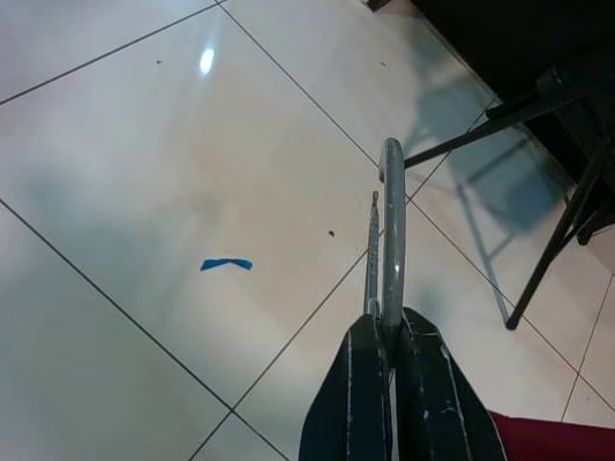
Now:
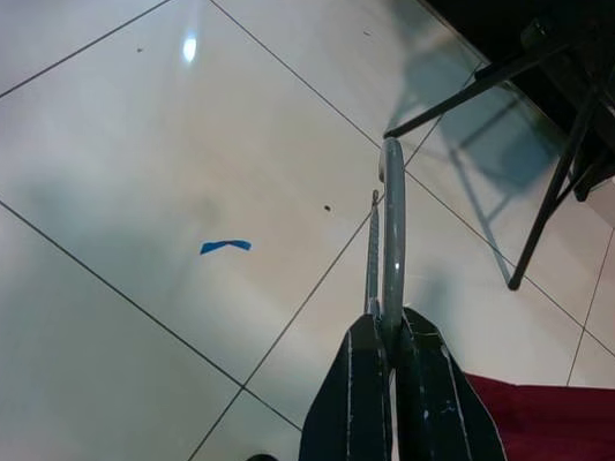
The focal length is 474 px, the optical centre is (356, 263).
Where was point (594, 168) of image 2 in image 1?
[598, 215]
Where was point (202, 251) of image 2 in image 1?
[202, 268]
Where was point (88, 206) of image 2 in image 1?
[91, 214]
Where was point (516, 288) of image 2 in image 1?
[514, 328]
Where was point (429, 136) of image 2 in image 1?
[438, 170]
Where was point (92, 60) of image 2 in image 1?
[111, 68]
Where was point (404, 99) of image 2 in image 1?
[415, 131]
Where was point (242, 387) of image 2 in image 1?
[231, 411]
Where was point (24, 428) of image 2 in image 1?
[1, 438]
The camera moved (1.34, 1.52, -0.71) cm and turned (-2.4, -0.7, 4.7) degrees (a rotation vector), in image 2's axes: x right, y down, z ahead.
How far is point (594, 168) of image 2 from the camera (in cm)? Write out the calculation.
Same point in image 1: (598, 215)
Lens distortion: small
Corrected for the turn = (598, 215) rotated by (2.4, 0.7, -4.7) degrees = (601, 174)
Parallax in x = 601 − 594 = 7 px, too small to triangulate
Depth ≈ 115.6 cm
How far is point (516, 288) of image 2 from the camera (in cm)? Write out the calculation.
Same point in image 1: (514, 328)
Lens distortion: small
Corrected for the turn = (514, 328) rotated by (2.4, 0.7, -4.7) degrees = (524, 295)
Parallax in x = 524 − 516 = 8 px, too small to triangulate
Depth ≈ 101.9 cm
